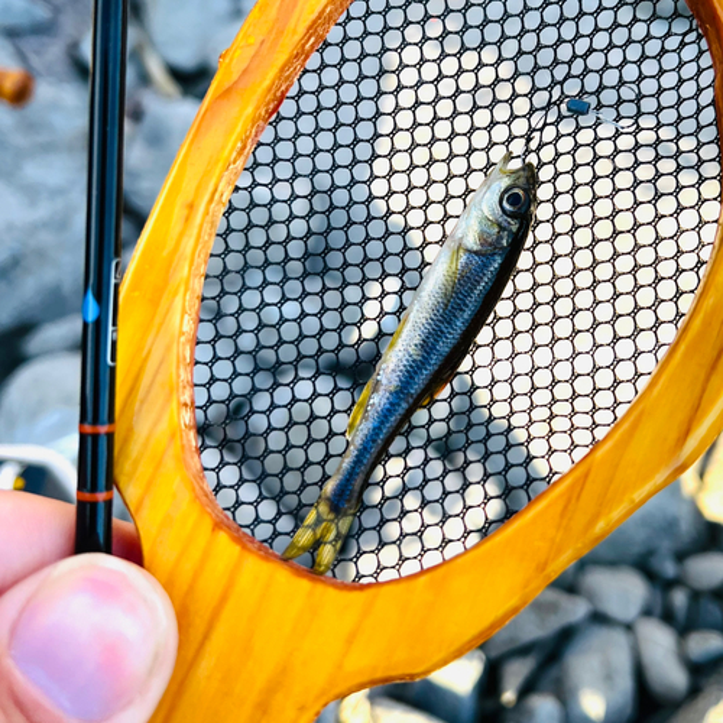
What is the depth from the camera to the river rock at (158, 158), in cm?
27.1
